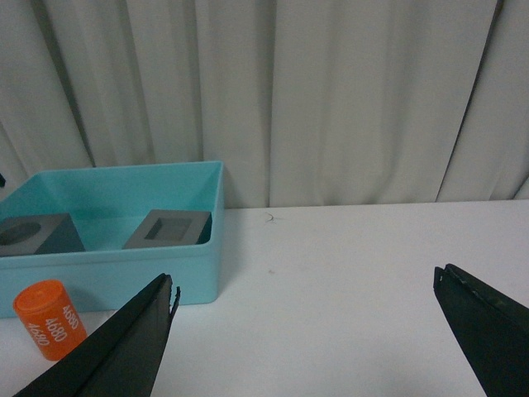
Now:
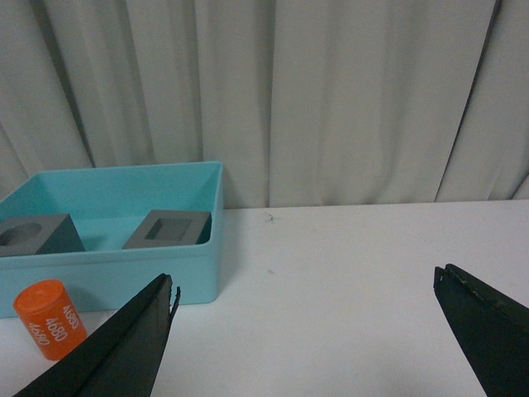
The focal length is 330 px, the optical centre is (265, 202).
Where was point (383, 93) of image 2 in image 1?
[385, 92]
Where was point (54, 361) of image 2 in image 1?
[53, 362]
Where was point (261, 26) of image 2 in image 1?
[262, 25]
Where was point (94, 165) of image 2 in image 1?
[94, 165]
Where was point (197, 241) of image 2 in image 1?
[198, 241]
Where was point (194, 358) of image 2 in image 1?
[194, 359]
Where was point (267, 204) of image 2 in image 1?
[267, 204]
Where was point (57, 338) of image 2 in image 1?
[57, 339]
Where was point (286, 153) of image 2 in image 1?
[287, 153]
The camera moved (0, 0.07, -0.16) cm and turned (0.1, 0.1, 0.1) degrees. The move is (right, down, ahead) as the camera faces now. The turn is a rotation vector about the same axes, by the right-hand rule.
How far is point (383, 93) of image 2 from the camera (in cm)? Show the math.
Same point in image 1: (385, 92)
Lens distortion: small
Without the rotation = (385, 92) rotated by (-0.1, -0.1, -0.1) degrees = (384, 93)
Disparity in x = 384 - 383 = 1 px, too small to triangulate
Depth by eye ~ 51.4 cm
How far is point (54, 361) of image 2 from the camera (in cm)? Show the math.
Same point in image 1: (53, 362)
Lens distortion: small
Without the rotation = (53, 362) rotated by (-0.1, -0.1, -0.1) degrees = (52, 363)
Disparity in x = 52 - 54 = -2 px, too small to triangulate
Depth by eye ~ 36.5 cm
